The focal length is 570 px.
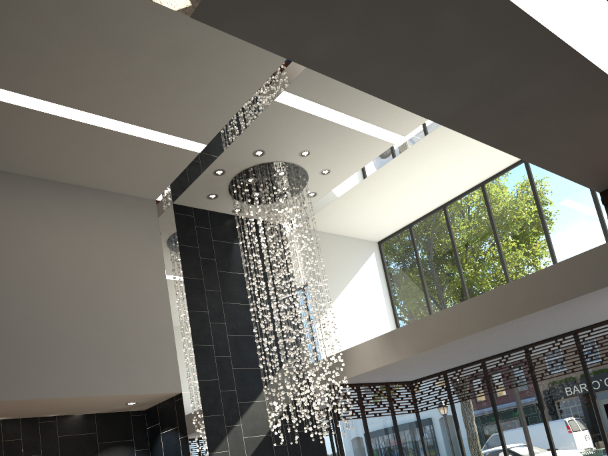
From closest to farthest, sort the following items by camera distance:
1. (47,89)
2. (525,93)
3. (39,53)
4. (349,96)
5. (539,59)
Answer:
(539,59) → (525,93) → (39,53) → (47,89) → (349,96)

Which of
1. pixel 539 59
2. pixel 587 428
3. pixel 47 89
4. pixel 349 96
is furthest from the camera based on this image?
pixel 587 428

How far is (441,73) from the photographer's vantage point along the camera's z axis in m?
2.64

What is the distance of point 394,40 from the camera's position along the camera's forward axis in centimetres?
240

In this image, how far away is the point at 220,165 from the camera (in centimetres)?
890

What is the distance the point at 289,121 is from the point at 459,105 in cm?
555

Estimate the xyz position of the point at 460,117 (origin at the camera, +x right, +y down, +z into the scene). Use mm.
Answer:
(750, -514, 2964)

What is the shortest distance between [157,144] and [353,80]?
237 inches

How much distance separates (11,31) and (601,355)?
885 centimetres

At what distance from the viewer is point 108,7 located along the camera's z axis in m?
6.11

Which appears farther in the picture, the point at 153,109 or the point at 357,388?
the point at 357,388

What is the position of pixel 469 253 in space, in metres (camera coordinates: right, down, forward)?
(3.10, 0.48, 11.01)

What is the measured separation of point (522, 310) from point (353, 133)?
3471 mm

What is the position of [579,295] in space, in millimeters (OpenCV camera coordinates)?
(3333, 809, 7007)

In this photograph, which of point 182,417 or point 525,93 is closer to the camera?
point 525,93

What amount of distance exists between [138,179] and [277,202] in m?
2.08

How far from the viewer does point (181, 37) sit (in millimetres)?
6615

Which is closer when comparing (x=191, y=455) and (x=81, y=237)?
(x=191, y=455)

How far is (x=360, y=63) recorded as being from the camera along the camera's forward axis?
8.14ft

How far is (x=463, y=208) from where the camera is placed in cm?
1129

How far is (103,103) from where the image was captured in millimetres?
7263

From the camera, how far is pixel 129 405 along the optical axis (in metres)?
8.33

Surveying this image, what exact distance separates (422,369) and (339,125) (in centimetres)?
457
